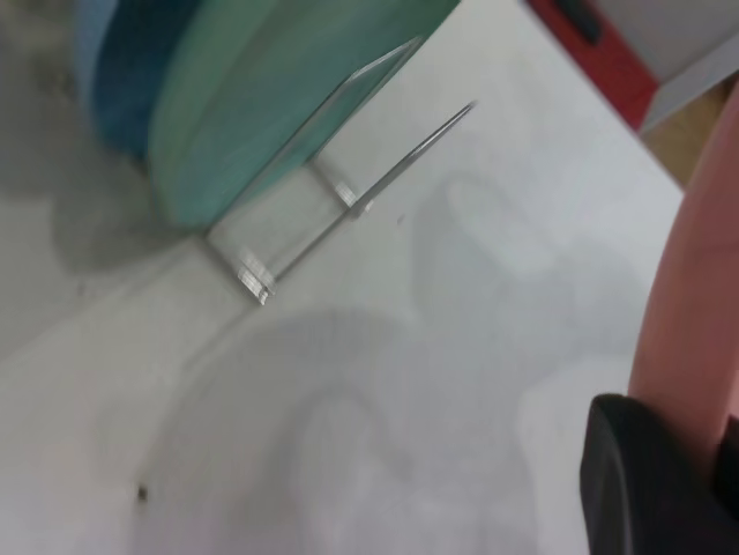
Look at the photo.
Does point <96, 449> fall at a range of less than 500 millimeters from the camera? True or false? true
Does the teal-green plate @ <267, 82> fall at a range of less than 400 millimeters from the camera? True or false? true
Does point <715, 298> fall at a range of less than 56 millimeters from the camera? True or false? false
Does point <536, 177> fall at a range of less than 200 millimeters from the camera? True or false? false
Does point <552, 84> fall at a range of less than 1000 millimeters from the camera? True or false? true
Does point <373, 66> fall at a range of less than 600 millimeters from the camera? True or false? true
